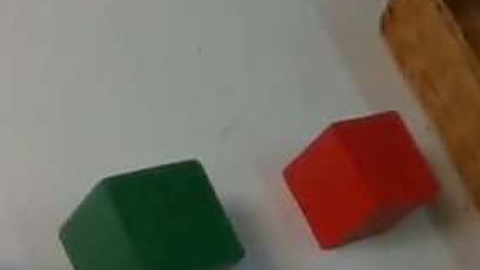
**Is the red cube more than 10 cm wide, edge to edge? Yes or no?**
No.

**Range to the red cube?**
50.2 cm.

